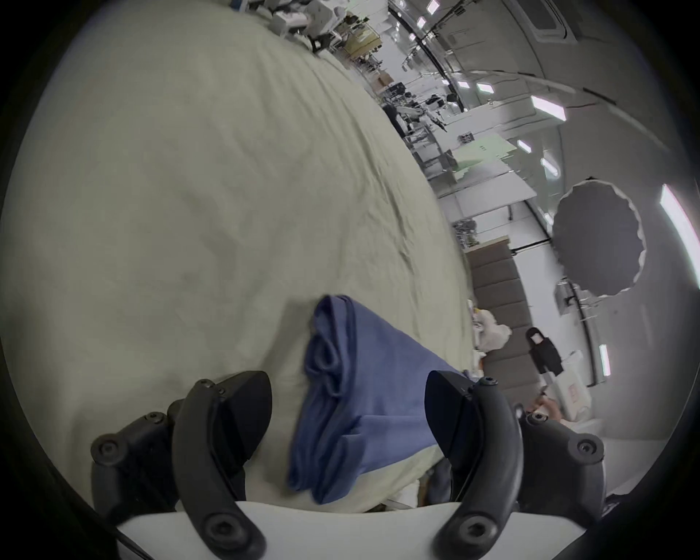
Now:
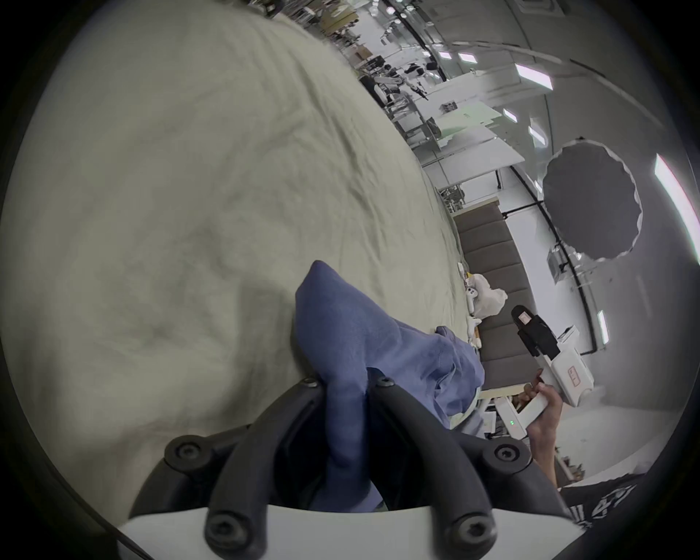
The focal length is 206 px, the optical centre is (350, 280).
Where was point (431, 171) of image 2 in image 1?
[446, 203]
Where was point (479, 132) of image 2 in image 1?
[494, 165]
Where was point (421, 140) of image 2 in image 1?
[438, 172]
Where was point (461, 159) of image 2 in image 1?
[476, 192]
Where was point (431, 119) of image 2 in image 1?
[449, 151]
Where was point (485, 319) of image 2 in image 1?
[489, 353]
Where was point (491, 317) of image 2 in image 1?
[495, 351]
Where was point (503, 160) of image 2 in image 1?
[516, 195]
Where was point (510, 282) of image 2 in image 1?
[515, 318]
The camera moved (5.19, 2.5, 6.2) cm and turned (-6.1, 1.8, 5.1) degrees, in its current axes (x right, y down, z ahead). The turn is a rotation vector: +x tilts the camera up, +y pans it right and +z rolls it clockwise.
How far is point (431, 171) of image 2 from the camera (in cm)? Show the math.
Match in image 1: (446, 203)
Lens distortion: too large to triangulate
Depth ≈ 294.1 cm
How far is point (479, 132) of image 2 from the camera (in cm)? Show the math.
Match in image 1: (494, 165)
Lens distortion: too large to triangulate
Depth ≈ 261.2 cm
